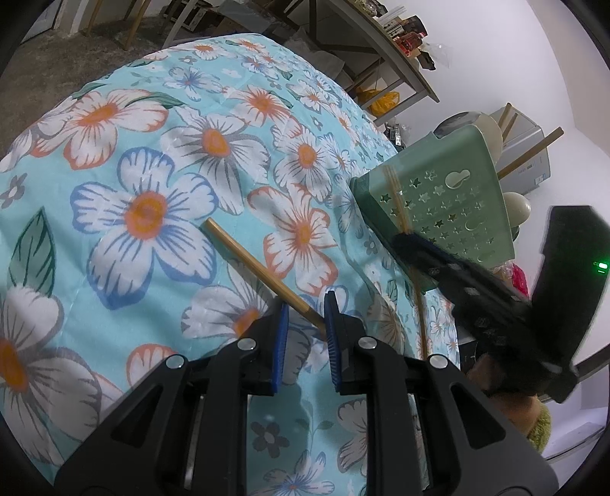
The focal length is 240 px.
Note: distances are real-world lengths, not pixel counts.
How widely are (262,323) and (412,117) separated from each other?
2414 millimetres

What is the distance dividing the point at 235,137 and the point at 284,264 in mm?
77

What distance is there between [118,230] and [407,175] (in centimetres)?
20.7

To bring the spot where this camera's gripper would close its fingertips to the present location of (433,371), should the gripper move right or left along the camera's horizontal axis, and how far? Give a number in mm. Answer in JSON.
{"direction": "right", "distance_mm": 42}

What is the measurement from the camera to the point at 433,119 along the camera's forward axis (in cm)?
182.3

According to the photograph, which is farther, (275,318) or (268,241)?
(268,241)

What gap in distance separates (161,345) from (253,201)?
8.7 cm

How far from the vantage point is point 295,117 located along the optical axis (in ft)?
0.561

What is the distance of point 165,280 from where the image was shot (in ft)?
0.244

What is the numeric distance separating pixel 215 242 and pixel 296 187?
0.249 feet

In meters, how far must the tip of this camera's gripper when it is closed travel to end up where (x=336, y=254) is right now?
0.045

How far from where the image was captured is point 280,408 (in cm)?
8.8

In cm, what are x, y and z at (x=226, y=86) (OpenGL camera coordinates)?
(-6.1, 11.8, -14.2)

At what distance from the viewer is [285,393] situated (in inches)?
3.67

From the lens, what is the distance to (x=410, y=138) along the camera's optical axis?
2032 millimetres

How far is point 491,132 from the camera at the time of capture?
0.178m

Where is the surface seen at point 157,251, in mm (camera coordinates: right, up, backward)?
(-56, -3, -76)

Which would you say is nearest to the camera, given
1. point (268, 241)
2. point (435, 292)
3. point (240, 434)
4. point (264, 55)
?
point (240, 434)

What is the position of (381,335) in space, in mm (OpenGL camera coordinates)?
(57, -71, -162)

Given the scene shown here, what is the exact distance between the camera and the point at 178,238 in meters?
0.084

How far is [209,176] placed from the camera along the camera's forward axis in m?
0.108

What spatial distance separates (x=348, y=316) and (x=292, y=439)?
6.8 cm

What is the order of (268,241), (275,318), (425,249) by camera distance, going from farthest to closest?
(425,249) > (268,241) > (275,318)

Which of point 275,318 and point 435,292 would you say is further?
point 435,292

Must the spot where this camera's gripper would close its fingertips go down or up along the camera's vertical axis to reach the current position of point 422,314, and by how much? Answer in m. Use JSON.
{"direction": "down", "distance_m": 0.052}

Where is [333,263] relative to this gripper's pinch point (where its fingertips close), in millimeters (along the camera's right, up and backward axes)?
(18, 21, -25)

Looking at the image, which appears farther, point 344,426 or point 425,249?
point 425,249
